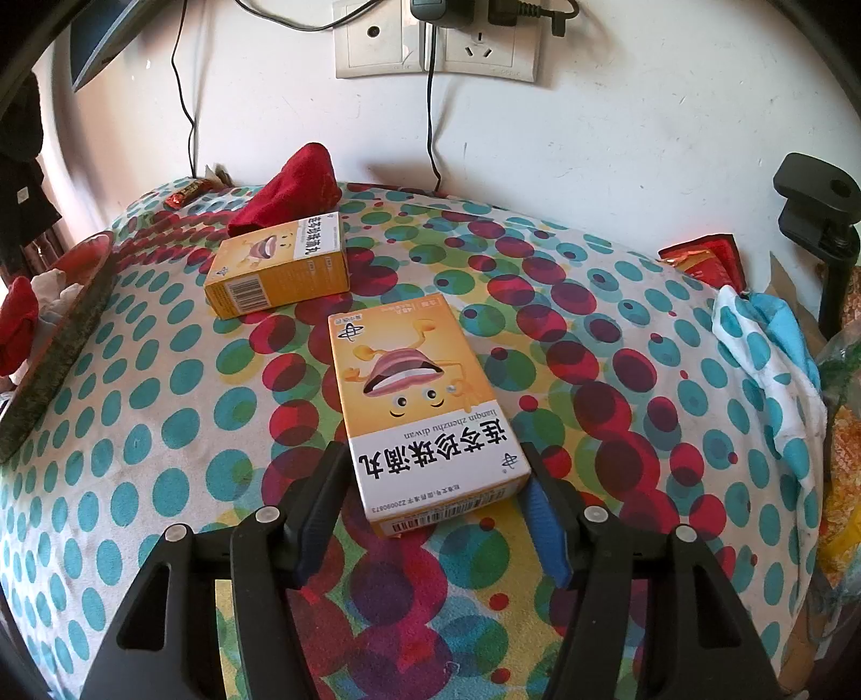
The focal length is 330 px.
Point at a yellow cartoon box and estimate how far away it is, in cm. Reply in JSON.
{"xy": [435, 448], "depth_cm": 9.6}
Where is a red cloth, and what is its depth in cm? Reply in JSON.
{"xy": [303, 190], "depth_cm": 20.6}
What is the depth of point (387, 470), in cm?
9.2
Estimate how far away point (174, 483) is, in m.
0.11
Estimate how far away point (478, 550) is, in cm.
10.2
